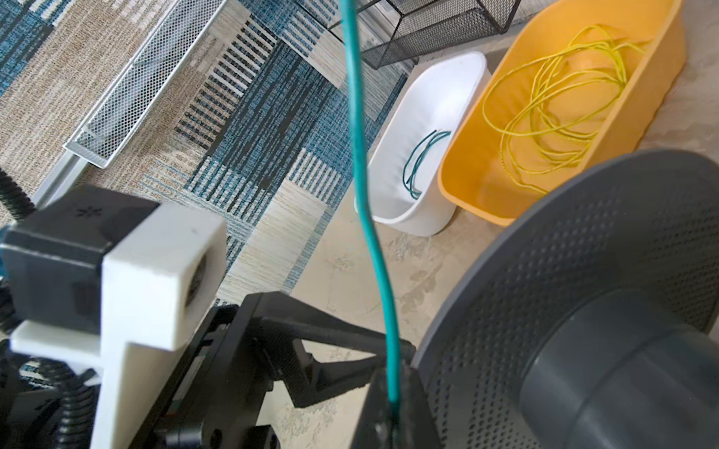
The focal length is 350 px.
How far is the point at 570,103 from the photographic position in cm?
35.1

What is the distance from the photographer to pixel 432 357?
12.0 centimetres

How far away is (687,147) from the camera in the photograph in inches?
9.76

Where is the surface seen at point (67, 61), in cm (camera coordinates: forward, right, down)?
(55.8, -43.9, -23.5)

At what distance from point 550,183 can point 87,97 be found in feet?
2.230

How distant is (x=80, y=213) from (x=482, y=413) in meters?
0.150

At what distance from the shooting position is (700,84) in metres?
0.257

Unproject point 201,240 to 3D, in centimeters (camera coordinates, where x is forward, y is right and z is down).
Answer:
(11.2, -4.7, 0.4)

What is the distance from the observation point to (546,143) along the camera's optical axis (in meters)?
0.355

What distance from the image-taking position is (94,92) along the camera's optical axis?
580 millimetres

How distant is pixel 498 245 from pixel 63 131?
69.5 centimetres

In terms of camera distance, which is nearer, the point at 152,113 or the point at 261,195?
the point at 152,113

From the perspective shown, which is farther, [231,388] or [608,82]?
[608,82]

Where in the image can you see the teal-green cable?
(359, 103)

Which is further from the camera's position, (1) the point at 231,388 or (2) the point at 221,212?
(2) the point at 221,212

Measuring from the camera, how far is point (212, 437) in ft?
0.487

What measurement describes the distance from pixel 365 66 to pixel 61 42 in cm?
50.7

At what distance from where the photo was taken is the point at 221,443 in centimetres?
15.0
